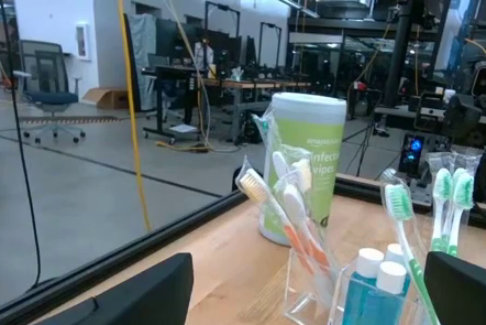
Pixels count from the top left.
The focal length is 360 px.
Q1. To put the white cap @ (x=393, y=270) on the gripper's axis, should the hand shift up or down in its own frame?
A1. Down.

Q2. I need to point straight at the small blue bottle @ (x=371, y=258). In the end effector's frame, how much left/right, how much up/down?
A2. 7.6 centimetres to the right and 10.2 centimetres down.

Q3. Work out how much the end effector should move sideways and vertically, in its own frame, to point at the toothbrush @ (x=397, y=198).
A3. 8.8 centimetres to the right and 4.0 centimetres down.

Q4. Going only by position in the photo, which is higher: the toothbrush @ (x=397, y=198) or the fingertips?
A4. The toothbrush @ (x=397, y=198).

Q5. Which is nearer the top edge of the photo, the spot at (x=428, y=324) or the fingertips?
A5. The fingertips.

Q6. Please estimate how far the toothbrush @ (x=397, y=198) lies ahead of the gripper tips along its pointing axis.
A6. Roughly 17.4 centimetres.

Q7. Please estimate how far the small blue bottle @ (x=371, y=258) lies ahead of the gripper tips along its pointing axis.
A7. Roughly 18.8 centimetres.

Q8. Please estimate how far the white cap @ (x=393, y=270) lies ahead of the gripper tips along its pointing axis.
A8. Roughly 16.9 centimetres.

